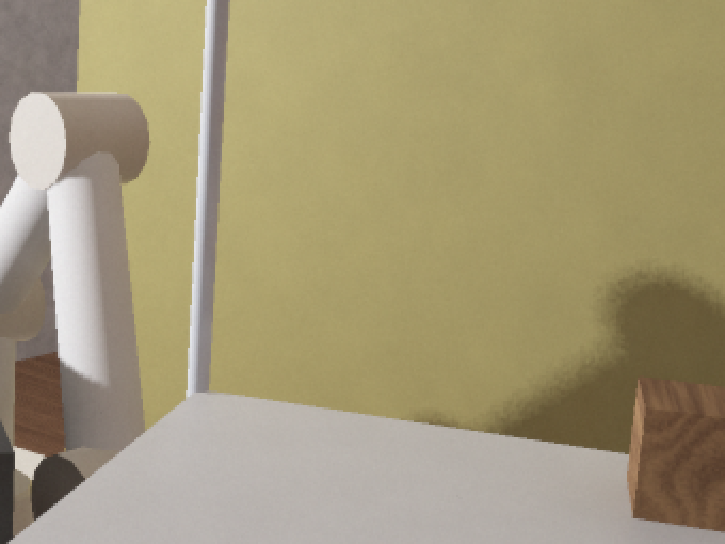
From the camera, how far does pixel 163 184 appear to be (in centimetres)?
117.3

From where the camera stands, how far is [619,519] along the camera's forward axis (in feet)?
1.215

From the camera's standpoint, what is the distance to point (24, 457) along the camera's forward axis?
1041 mm

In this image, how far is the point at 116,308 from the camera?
0.702m

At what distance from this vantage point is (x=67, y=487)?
2.130 feet

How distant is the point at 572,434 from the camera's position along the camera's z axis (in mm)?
1017
